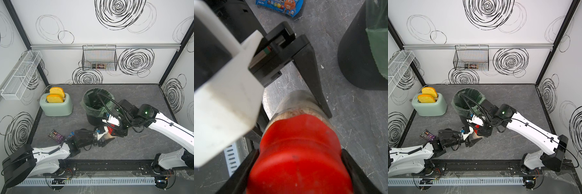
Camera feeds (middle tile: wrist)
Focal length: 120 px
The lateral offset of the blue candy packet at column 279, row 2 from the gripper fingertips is 54 millimeters left.
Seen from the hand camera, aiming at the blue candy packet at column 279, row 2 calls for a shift up.
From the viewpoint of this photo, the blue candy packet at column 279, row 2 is 322 millimeters away.
